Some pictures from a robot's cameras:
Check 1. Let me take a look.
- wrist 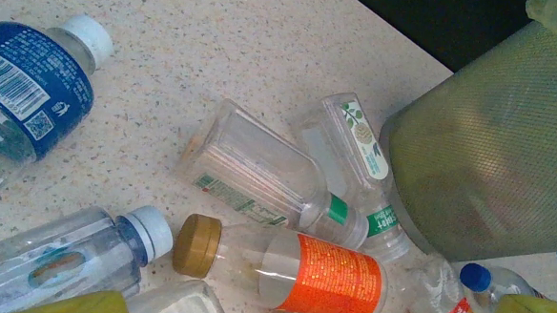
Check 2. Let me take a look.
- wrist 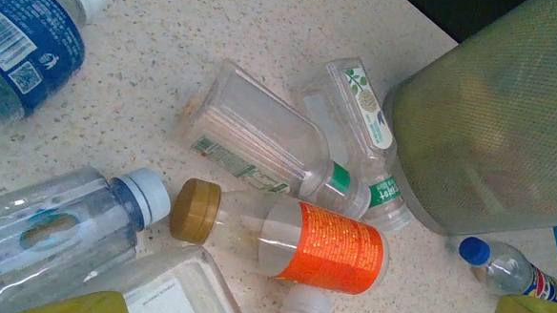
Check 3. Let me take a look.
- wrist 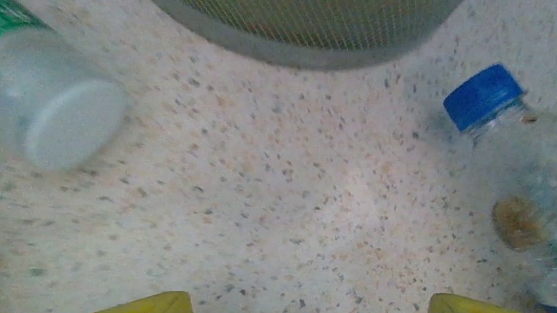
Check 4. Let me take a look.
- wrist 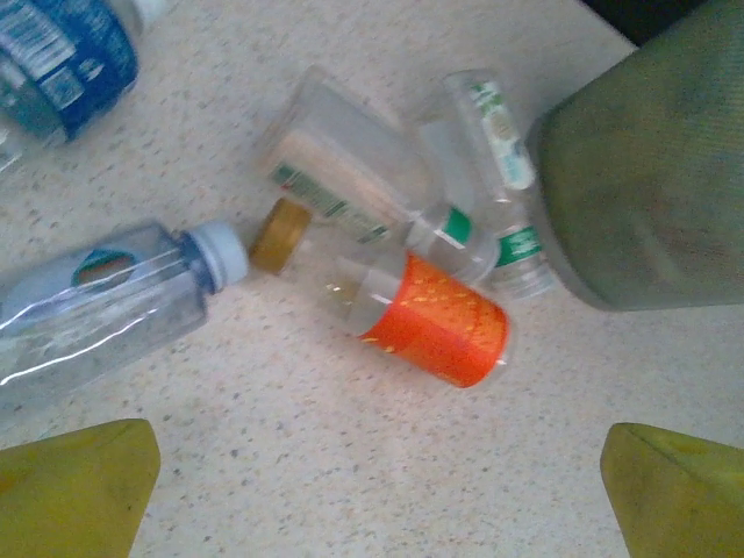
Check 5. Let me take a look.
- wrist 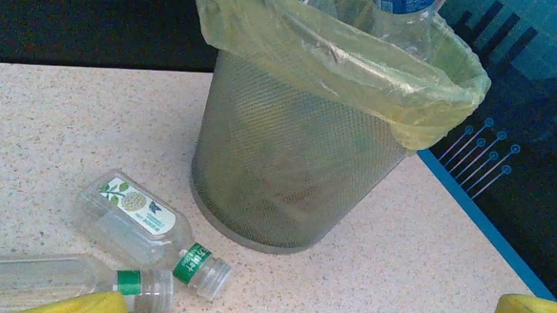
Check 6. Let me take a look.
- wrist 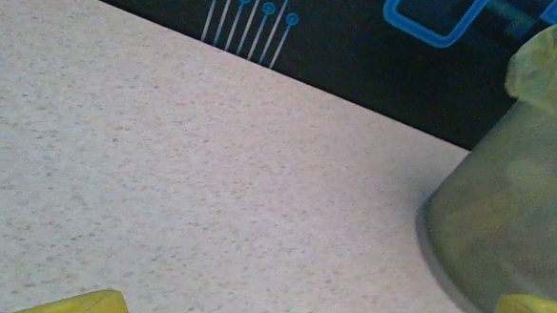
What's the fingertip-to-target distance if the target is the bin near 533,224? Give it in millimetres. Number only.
333
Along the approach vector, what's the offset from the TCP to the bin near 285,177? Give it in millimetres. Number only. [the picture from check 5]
251
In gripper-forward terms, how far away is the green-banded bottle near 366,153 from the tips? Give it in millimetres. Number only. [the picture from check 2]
229
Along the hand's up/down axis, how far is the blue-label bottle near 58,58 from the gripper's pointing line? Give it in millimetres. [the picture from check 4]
70 up
